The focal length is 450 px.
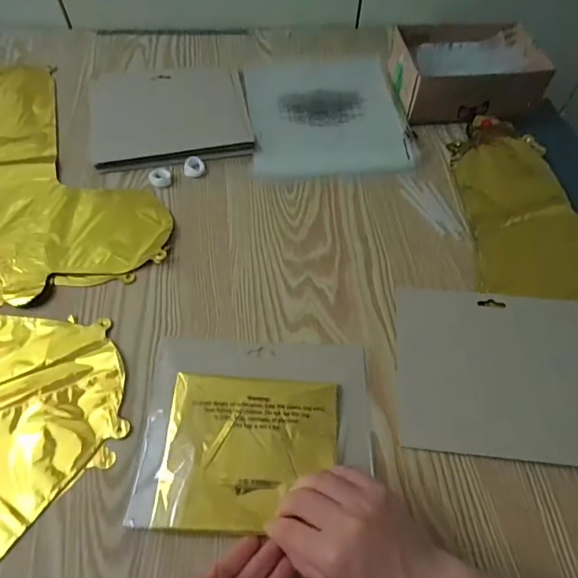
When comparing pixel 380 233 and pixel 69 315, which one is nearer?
pixel 69 315

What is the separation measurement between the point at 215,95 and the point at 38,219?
0.29 metres

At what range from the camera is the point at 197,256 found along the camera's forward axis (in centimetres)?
48.6

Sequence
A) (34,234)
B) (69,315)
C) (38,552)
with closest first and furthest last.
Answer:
(38,552)
(69,315)
(34,234)

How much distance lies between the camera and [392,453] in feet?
1.25

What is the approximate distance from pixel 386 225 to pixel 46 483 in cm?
41.8

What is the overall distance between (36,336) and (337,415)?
293 millimetres

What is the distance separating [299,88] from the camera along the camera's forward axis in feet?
2.12

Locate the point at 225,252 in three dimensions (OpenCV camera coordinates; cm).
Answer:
(-7.0, -4.0, 49.0)

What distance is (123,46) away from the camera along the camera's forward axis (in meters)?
0.70

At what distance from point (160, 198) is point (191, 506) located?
1.107ft

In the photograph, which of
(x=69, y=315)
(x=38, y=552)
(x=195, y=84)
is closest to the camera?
(x=38, y=552)

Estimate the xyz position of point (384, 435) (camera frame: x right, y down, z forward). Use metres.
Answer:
(0.083, 0.127, 0.387)

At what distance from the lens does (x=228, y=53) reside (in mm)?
692

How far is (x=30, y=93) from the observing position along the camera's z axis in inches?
24.85

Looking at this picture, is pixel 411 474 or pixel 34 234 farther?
pixel 34 234

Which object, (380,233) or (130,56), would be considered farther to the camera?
(130,56)

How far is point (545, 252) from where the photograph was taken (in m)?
0.50

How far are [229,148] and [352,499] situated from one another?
440mm

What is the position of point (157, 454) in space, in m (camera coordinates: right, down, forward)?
(-0.109, 0.137, 0.371)

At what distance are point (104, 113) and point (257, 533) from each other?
1.801ft

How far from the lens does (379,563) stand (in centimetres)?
28.1

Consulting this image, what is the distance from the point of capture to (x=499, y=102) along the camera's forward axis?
0.61 meters
